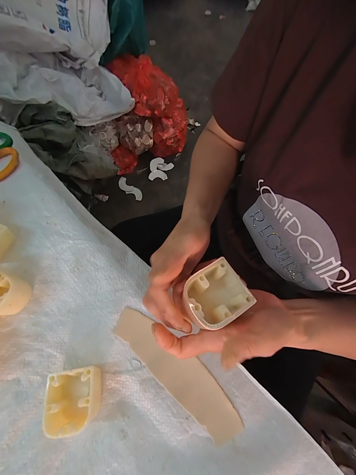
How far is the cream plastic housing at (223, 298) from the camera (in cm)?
19.0
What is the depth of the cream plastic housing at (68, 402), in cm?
22.1
